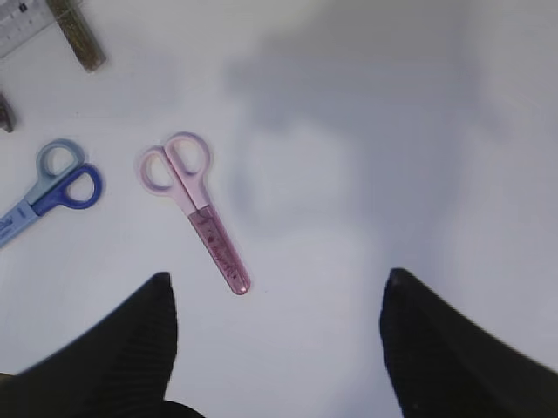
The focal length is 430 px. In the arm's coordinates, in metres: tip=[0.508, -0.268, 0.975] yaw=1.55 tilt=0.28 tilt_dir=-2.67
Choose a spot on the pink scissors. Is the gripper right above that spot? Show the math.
Pink scissors: at (196, 210)
Where the gripper would land: (307, 183)
Gap right in the picture ≈ -0.080 m
Gap up in the picture ≈ -0.020 m
Picture right, in the arm's axes = (cos(yaw), sin(yaw)) = (cos(1.55), sin(1.55)) = (0.021, 1.000)
Picture up, in the arm's axes = (-sin(yaw), cos(yaw)) = (-1.000, 0.021)
Move = gap right × picture right + gap up × picture up = -0.080 × (0.021, 1.000) + (-0.020) × (-1.000, 0.021) = (0.018, -0.080) m
New position = tip + move = (0.508, -0.268) + (0.018, -0.080) = (0.526, -0.348) m
Length of the move = √(0.018² + (-0.080)²) = 0.082 m
Lined up (within 0.02 m)? 0.082 ≥ 0.02, so no
